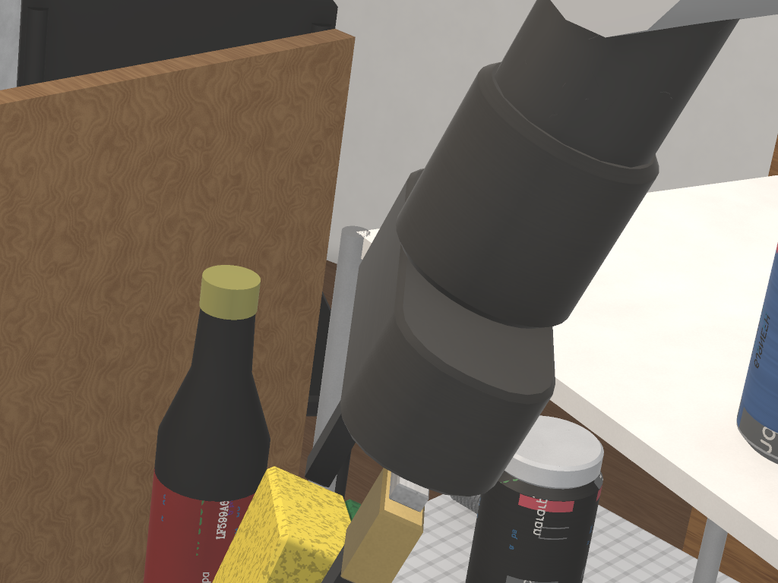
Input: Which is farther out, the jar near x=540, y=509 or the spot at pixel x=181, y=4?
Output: The spot at pixel x=181, y=4
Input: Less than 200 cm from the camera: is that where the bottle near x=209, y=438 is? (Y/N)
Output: Y
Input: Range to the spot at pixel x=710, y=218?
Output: 93.0 cm
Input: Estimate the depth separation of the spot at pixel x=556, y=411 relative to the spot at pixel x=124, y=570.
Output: 208.0 cm
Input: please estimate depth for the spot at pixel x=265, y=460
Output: 103.1 cm
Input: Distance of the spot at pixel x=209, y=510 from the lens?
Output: 102.0 cm
